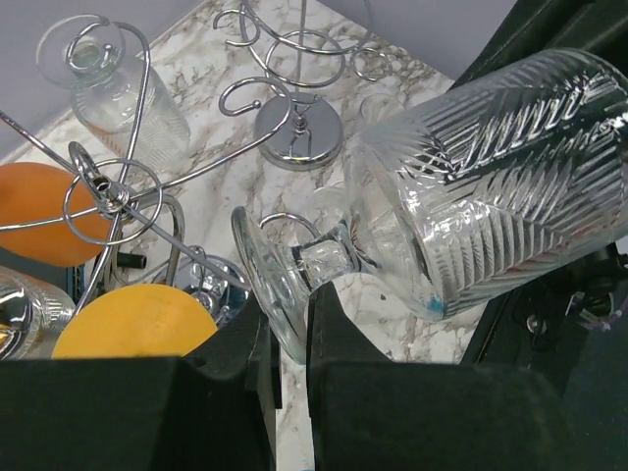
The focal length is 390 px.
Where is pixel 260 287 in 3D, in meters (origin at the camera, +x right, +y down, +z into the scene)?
(-0.015, 0.013, 0.105)

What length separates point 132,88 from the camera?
0.879ft

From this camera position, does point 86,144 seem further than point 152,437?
Yes

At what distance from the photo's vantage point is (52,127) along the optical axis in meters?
0.594

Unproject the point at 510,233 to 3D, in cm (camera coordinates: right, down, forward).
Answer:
(5.1, -0.2, 10.1)

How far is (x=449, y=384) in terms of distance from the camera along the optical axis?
32 mm

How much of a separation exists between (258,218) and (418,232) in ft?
1.637

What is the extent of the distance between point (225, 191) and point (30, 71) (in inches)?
12.31

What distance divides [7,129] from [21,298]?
1.493 feet

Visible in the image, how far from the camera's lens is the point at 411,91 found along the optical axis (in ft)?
2.342

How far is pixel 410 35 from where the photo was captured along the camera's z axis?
744mm

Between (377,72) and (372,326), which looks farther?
(377,72)

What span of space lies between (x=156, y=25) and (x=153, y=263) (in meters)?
0.438

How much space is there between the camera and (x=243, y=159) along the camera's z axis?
0.615m

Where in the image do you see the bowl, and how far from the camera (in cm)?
(500, 167), 9.8 cm

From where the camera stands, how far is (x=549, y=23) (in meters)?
0.139

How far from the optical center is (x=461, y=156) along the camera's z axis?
0.099 metres

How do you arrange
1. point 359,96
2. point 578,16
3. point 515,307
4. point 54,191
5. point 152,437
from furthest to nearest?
point 359,96 → point 515,307 → point 54,191 → point 578,16 → point 152,437
